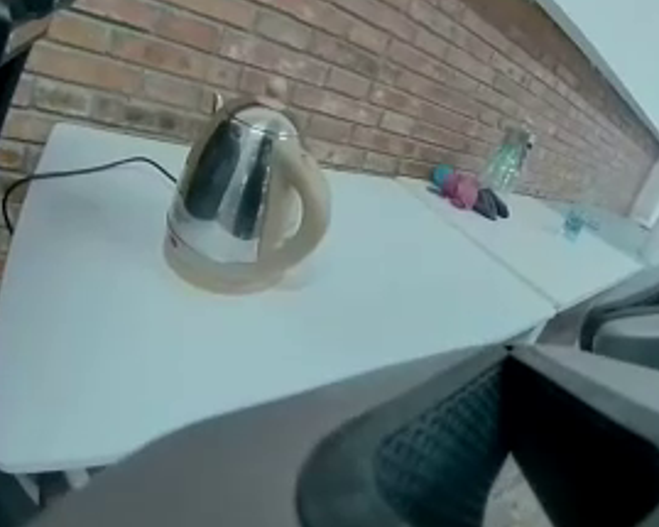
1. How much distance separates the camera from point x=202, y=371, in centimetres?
Somewhere near 38.4 cm.
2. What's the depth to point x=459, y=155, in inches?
43.9 in or so.
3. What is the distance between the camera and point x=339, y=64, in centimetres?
That's 78.3 cm.
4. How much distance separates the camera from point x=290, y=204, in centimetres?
42.5 cm or so.
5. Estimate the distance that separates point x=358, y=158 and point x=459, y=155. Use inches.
About 14.8 in.
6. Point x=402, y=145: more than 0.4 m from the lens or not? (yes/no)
yes
